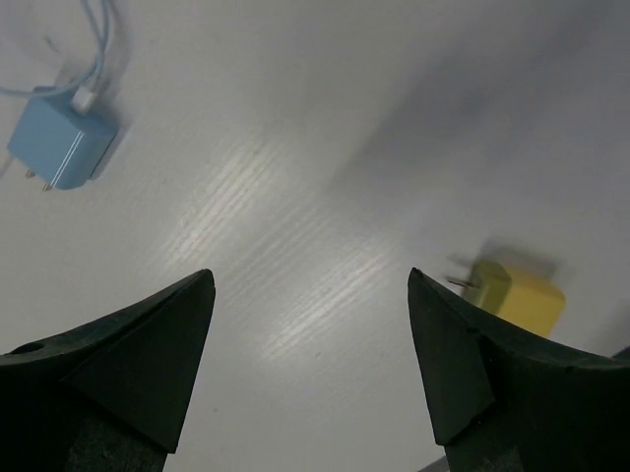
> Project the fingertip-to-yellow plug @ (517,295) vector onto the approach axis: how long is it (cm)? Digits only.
2.4
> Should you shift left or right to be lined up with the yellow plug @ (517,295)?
right
